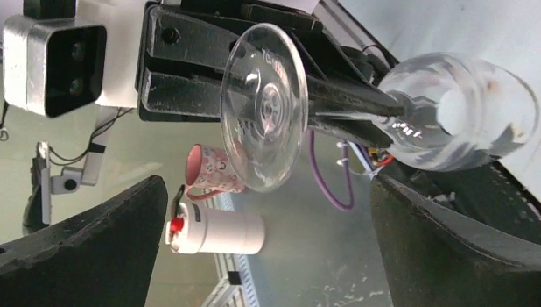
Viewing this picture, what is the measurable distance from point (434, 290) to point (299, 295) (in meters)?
0.539

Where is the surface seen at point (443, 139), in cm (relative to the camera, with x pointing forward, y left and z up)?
(18.9, -8.7, 0.7)

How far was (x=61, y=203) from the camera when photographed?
852mm

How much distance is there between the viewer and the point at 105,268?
0.096 m

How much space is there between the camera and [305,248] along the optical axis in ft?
1.995

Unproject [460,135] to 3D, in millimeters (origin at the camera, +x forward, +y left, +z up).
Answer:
(188, -95, 9)

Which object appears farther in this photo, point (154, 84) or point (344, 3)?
point (344, 3)

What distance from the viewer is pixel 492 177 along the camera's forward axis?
15.02 inches

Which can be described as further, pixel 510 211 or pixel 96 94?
pixel 510 211

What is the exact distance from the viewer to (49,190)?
591 millimetres

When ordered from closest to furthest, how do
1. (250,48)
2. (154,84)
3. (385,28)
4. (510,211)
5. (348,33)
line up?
(250,48)
(154,84)
(510,211)
(385,28)
(348,33)

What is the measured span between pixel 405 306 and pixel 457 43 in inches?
16.45

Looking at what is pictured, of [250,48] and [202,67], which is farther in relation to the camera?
[202,67]

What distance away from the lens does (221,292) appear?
0.785 m

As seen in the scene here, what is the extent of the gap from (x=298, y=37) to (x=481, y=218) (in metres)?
0.296

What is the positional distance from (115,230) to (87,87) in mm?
109

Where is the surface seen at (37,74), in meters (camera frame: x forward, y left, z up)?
(0.155, 0.098, 0.033)

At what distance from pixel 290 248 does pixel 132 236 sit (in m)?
0.549

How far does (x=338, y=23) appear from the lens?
0.646 meters

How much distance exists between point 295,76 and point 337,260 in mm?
460

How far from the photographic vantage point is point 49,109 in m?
0.163

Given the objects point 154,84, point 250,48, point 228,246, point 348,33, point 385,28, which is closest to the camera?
point 250,48

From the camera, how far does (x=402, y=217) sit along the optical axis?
11.3 cm
